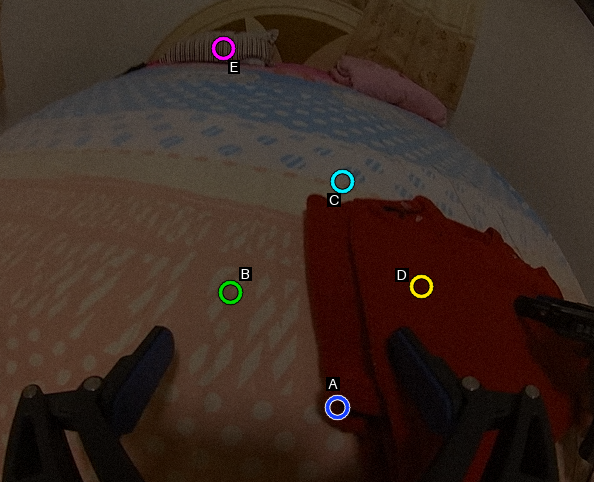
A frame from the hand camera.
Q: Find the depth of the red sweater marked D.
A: 0.164 metres
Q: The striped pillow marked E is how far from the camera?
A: 1.025 metres
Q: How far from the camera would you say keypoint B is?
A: 0.144 metres
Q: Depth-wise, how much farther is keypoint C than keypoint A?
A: 0.180 metres
